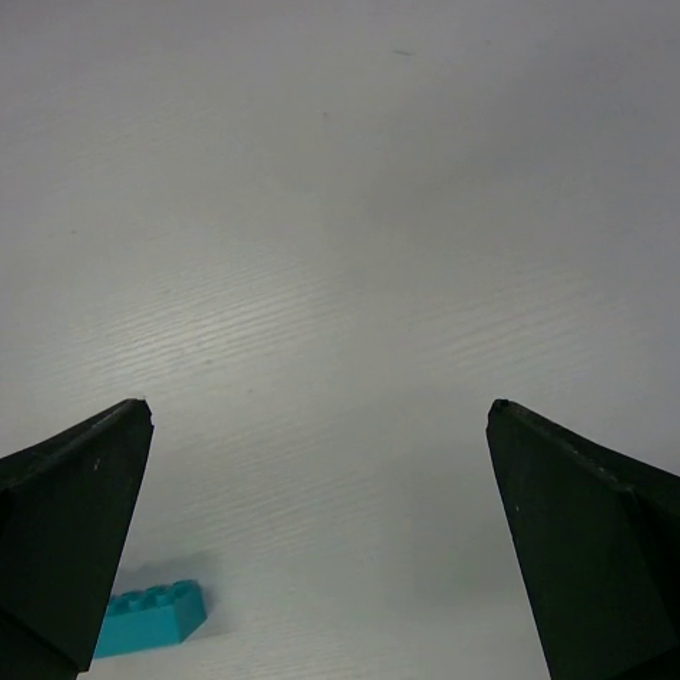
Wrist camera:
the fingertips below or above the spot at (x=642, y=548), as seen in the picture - above
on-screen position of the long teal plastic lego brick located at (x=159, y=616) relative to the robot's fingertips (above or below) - below
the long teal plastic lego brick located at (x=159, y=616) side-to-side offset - 7.7 centimetres to the left
